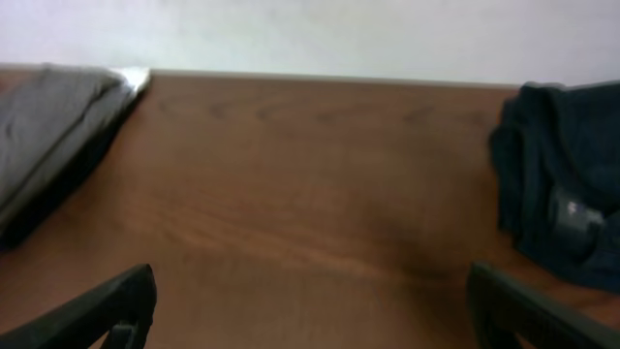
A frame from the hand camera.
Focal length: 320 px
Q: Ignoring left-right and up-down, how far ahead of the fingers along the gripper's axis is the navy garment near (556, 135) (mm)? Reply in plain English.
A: 279 millimeters forward.
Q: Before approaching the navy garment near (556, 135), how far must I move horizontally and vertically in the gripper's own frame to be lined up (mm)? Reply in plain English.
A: Shift 289 millimeters to the right and 40 millimeters down.
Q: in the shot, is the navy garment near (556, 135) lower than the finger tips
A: No.
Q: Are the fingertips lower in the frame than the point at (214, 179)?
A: Yes.
